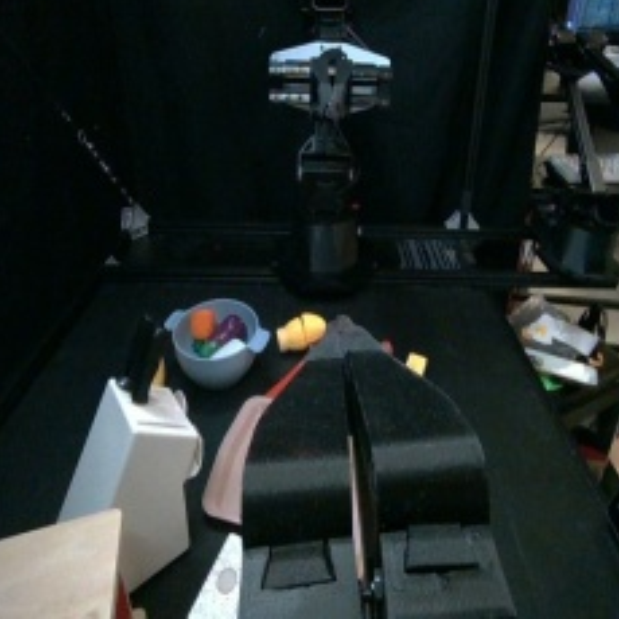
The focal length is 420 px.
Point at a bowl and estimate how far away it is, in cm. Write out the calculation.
Position in the image: (235, 359)
Opposite edges: (182, 363), (254, 312)
Apparent size = √((254 - 182)² + (363 - 312)²) = 88 px
True size ≈ 12.1 cm
Distance = focal length · true size / apparent size = 420 · 12.1 / 88 = 57.8 cm
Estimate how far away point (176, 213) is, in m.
0.998
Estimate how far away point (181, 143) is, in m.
0.936
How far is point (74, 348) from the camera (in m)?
0.659
